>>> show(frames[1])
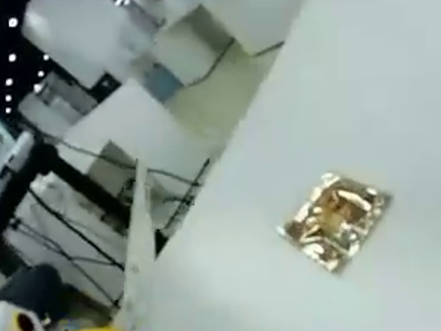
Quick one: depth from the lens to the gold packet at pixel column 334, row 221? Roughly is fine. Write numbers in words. twenty centimetres
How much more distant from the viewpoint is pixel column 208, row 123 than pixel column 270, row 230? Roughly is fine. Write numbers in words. two hundred thirty-five centimetres
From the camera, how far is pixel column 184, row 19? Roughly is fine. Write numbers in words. three hundred twenty-two centimetres
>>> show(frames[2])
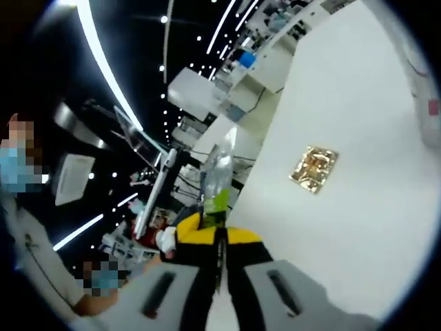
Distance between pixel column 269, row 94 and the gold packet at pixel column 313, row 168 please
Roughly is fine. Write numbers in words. three hundred twenty-five centimetres
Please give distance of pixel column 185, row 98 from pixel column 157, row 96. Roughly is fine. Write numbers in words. ninety-seven centimetres
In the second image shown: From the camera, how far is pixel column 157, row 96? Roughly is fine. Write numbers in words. three hundred ninety-three centimetres
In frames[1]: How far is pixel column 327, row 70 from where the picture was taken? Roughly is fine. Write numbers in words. thirty-four centimetres
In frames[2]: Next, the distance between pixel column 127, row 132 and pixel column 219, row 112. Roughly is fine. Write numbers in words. three hundred eighty-nine centimetres
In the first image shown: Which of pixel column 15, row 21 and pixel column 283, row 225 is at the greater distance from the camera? pixel column 15, row 21
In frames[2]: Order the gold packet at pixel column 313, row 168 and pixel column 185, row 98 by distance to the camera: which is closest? the gold packet at pixel column 313, row 168
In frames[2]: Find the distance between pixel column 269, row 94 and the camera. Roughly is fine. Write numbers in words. two hundred eighty-five centimetres
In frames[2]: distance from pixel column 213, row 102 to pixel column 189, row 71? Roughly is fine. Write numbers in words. one hundred forty-four centimetres
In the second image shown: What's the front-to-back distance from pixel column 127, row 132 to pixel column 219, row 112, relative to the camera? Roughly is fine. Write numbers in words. three hundred sixty-one centimetres
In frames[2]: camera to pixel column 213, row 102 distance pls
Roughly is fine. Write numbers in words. four hundred three centimetres
